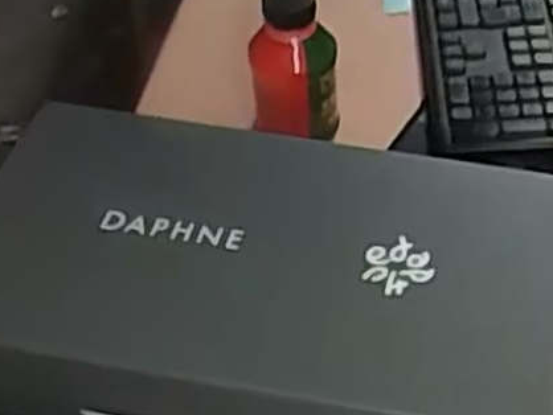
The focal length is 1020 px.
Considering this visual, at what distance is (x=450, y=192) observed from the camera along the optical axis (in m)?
0.500

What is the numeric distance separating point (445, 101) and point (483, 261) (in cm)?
35.8

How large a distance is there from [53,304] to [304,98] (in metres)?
0.355

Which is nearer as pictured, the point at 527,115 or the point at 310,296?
the point at 310,296

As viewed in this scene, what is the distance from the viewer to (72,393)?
0.482m

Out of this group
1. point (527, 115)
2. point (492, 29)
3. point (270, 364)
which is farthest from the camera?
point (492, 29)

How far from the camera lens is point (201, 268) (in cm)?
50.0

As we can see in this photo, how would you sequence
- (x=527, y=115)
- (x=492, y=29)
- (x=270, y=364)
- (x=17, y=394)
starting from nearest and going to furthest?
1. (x=270, y=364)
2. (x=17, y=394)
3. (x=527, y=115)
4. (x=492, y=29)

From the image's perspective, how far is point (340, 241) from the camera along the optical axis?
0.495 meters

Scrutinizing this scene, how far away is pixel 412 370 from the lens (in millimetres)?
441

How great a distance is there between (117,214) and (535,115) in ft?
1.306

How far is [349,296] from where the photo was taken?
476mm

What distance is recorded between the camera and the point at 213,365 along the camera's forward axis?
0.451m

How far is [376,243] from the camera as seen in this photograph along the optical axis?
1.600 ft

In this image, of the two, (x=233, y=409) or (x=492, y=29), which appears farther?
(x=492, y=29)

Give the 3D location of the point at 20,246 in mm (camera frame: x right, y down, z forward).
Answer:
(-122, 18, 510)

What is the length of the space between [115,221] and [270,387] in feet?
0.406

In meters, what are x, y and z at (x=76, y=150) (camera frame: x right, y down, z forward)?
(-0.104, -0.031, 0.551)

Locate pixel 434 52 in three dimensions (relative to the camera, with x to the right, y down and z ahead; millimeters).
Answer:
(135, -133, 858)

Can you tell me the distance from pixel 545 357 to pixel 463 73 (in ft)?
1.414

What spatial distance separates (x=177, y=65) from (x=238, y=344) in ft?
2.488

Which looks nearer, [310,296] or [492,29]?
[310,296]

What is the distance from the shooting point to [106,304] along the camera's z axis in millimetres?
479
